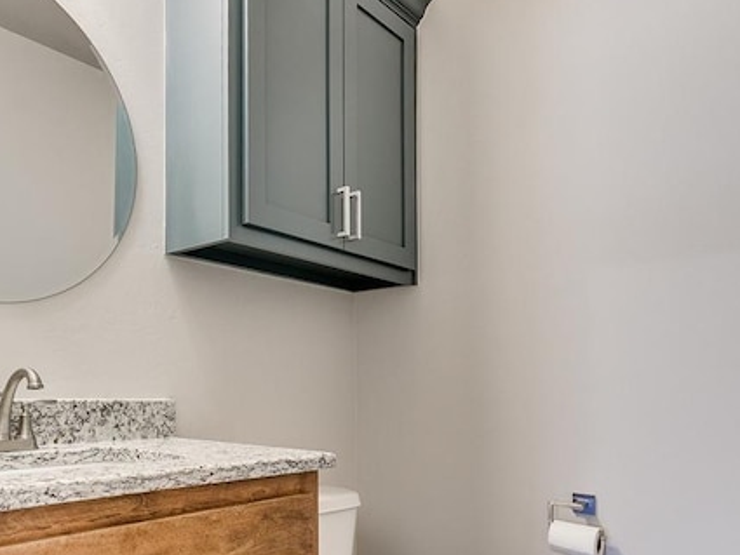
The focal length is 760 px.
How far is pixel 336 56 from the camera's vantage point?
1.99m

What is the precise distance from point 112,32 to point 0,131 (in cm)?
38

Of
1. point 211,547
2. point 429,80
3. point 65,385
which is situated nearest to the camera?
point 211,547

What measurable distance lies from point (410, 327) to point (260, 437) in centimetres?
57

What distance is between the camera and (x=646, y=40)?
1.91m

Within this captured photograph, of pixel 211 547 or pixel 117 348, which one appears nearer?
pixel 211 547

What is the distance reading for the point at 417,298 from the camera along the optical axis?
234cm

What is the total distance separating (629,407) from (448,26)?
4.06 feet

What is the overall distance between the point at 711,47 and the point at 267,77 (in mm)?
1046

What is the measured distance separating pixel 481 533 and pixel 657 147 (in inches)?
44.6

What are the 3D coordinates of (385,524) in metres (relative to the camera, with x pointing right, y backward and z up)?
(0.05, -2.38, -0.77)

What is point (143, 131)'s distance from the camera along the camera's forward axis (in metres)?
1.83

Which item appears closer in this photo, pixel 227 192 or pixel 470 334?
pixel 227 192

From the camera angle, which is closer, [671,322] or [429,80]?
[671,322]

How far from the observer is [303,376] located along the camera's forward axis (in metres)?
2.28

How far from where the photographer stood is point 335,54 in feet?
6.52

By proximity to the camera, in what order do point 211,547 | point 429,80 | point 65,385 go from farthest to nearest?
point 429,80 > point 65,385 > point 211,547

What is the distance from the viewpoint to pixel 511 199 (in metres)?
2.14

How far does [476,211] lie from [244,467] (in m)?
1.21

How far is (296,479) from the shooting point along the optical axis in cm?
138

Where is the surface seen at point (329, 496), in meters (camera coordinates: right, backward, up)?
(-0.11, -1.99, -0.57)

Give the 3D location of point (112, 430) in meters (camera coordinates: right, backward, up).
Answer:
(-0.58, -1.69, -0.35)

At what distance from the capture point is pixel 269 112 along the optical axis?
1.78m
